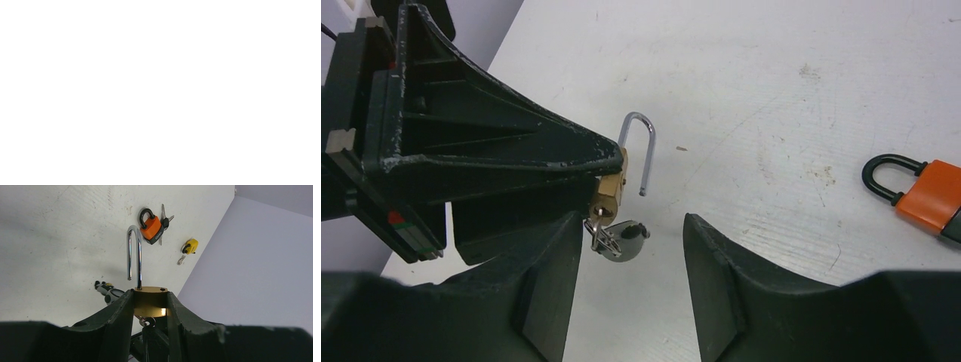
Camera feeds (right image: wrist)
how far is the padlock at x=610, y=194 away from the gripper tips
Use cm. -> 2 cm
